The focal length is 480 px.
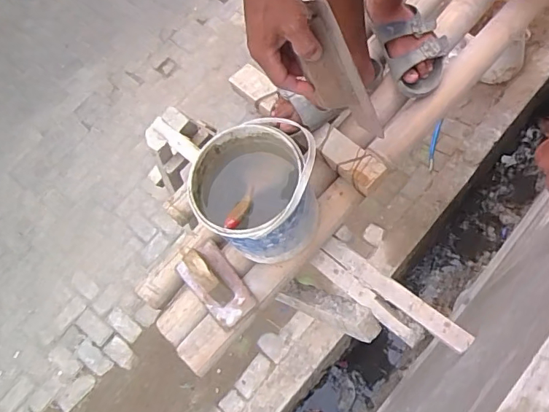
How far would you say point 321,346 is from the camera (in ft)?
6.713

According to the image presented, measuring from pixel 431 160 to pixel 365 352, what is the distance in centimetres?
100.7

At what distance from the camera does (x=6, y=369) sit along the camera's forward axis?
2.179 meters

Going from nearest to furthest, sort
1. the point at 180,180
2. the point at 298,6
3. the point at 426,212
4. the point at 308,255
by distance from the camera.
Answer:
the point at 298,6
the point at 308,255
the point at 180,180
the point at 426,212

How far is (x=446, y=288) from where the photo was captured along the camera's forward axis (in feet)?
7.575

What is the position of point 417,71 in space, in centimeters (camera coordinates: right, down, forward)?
(27.0, -25.5, 88.4)

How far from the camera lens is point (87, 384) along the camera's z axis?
2.142 metres

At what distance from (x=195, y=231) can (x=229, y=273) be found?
10.5 centimetres

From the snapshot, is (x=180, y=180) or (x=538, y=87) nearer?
(x=180, y=180)

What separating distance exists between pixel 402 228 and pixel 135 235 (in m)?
1.262

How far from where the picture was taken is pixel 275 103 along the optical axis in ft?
2.918

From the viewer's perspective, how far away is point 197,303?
0.851 meters

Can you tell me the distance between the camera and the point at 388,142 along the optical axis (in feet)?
2.908

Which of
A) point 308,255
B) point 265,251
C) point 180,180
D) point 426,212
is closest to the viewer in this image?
point 265,251

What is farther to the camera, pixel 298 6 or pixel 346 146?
pixel 346 146

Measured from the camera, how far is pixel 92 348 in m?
2.194

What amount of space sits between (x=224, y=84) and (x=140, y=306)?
1.224 metres

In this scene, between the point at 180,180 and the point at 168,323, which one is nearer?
the point at 168,323

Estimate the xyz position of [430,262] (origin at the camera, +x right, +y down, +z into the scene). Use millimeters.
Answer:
(779, 281, 2354)

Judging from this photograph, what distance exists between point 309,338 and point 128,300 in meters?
0.835

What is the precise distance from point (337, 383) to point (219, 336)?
5.255ft

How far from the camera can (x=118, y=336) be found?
7.176 feet

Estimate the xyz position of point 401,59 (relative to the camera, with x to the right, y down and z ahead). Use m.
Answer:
(0.239, -0.276, 0.882)
